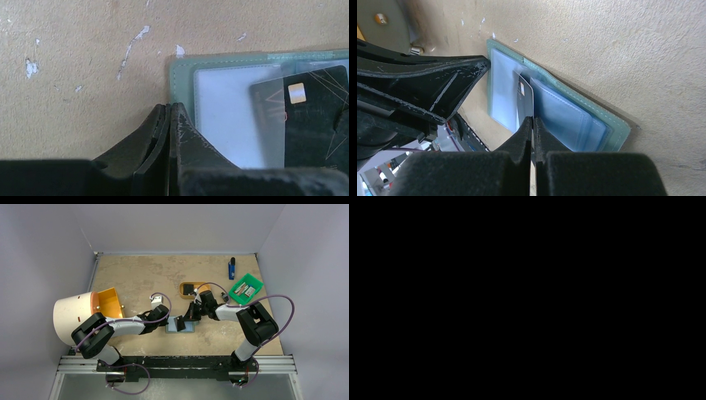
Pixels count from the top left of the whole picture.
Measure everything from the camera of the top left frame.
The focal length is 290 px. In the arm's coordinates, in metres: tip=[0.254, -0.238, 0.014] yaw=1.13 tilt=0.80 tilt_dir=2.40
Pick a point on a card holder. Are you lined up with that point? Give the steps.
Card holder: pixel (220, 60)
Going straight down, the gripper lands at: (168, 108)
Offset right in the picture ≈ 0.029 m
Offset up in the picture ≈ 0.025 m
Picture right, in the arm's axes = (cos(yaw), sin(yaw)) = (cos(1.13), sin(1.13)) = (0.427, 0.904)
Picture up, in the arm's axes = (-sin(yaw), cos(yaw)) = (-0.904, 0.427)
Move = offset right · picture right + offset up · picture up = 0.029 · (0.427, 0.904) + 0.025 · (-0.904, 0.427) = (-0.010, 0.037) m
Goal = tip + move = (0.254, -0.238) + (-0.010, 0.037) = (0.244, -0.201) m
Distance to move = √((-0.010)² + 0.037²) = 0.038 m
Lined up (within 0.02 m)? 0.038 ≥ 0.02, so no
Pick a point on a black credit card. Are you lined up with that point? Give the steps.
Black credit card: pixel (314, 126)
Going straight down, the gripper lands at: (168, 108)
Offset right in the picture ≈ 0.081 m
Offset up in the picture ≈ -0.013 m
Picture right, in the arm's axes = (cos(yaw), sin(yaw)) = (cos(1.13), sin(1.13)) = (0.427, 0.904)
Picture up, in the arm's axes = (-sin(yaw), cos(yaw)) = (-0.904, 0.427)
Move = offset right · picture right + offset up · picture up = 0.081 · (0.427, 0.904) + (-0.013) · (-0.904, 0.427) = (0.046, 0.068) m
Goal = tip + move = (0.254, -0.238) + (0.046, 0.068) = (0.300, -0.170) m
Distance to move = √(0.046² + 0.068²) = 0.082 m
Lined up (within 0.02 m)? 0.082 ≥ 0.02, so no
